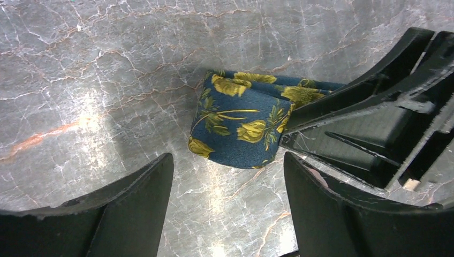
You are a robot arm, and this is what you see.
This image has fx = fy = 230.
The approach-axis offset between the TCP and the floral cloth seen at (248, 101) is 1 inch.
